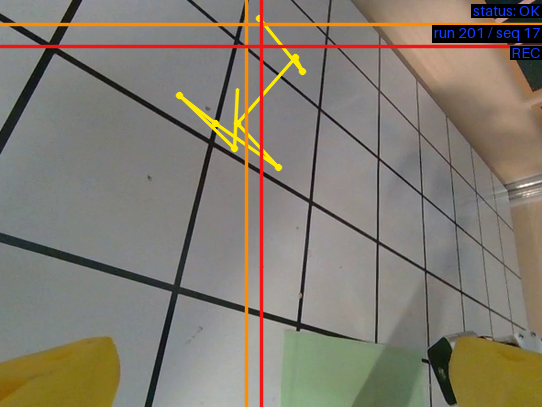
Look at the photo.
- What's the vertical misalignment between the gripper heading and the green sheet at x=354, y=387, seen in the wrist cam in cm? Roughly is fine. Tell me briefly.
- 17 cm down in the tool frame.
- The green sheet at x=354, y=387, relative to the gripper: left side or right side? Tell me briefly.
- The green sheet at x=354, y=387? right.
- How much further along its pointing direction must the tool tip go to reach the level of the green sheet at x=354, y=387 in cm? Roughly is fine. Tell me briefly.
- The green sheet at x=354, y=387: 13 cm.
